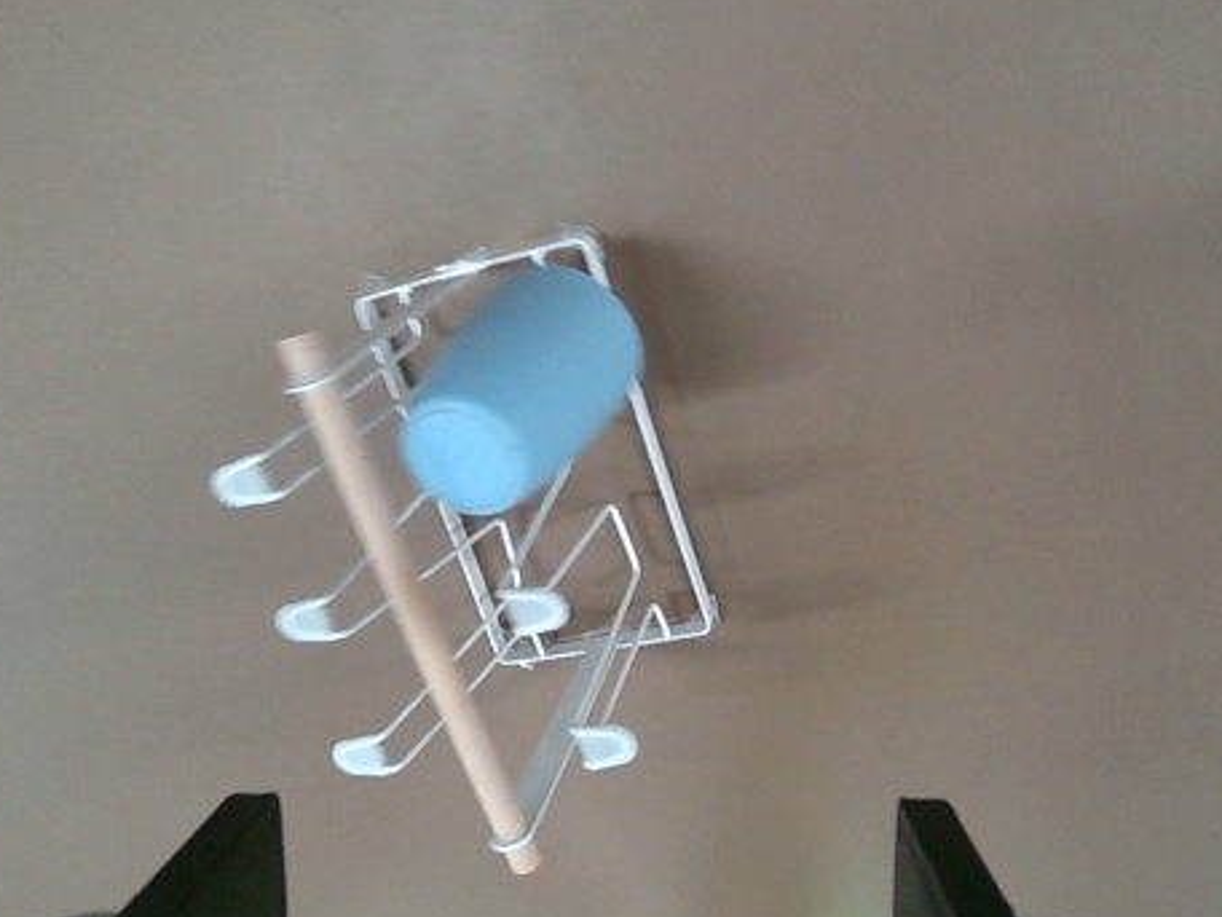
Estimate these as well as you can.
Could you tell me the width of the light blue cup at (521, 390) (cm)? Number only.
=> 7
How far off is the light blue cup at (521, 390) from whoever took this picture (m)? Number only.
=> 0.39
